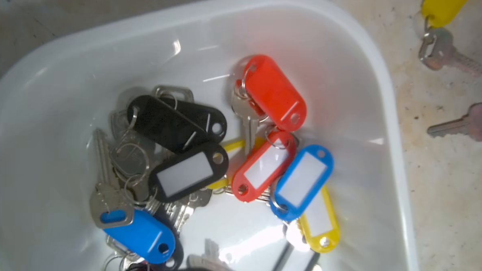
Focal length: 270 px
**If the arm slides the blue tag at (x=146, y=236) to the left in the image, does that move it away from or toward the red-tagged key at (x=270, y=88)?**
Away from.

**The gripper is over the red-tagged key at (x=270, y=88) and must go to the blue tag at (x=146, y=236). Which way across the image should it move, right or left?**
Left.

**If this image loads line by line from the bottom up, which of the red-tagged key at (x=270, y=88) or the blue tag at (x=146, y=236) appears on screen first?**
The blue tag.

